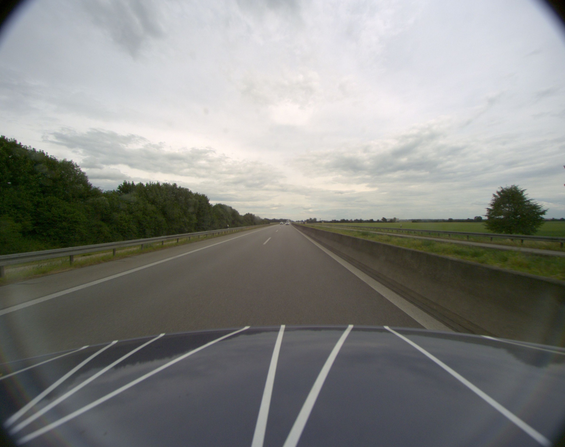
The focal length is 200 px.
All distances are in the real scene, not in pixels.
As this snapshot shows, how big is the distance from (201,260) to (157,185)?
55.8 m

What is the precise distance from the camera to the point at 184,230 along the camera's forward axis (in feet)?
194

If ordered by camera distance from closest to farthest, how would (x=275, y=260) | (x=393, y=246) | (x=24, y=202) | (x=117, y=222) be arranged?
(x=393, y=246) → (x=275, y=260) → (x=24, y=202) → (x=117, y=222)

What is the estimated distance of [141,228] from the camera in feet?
142

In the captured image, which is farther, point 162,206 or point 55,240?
point 162,206

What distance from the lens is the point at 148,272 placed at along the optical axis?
710 cm

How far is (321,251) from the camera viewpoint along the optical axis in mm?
10820

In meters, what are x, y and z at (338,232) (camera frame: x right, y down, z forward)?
(3.77, 0.63, 13.64)

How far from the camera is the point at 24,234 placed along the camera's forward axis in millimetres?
23508

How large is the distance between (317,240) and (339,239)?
17.8ft

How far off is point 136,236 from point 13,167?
18.3m

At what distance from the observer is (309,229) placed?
2331cm

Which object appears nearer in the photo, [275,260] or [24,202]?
[275,260]

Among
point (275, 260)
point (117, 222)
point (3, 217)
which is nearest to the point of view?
point (275, 260)

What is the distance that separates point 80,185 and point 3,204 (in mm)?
12360

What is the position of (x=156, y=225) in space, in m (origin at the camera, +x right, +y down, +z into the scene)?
(-28.93, 0.55, 45.99)

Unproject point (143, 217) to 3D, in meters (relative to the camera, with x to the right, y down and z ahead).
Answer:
(-30.36, -1.36, 43.85)

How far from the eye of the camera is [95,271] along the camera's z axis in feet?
24.8

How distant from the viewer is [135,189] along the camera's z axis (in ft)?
160

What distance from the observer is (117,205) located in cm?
4039

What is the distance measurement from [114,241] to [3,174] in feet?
49.3

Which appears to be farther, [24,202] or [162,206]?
[162,206]

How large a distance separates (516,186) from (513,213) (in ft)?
11.2
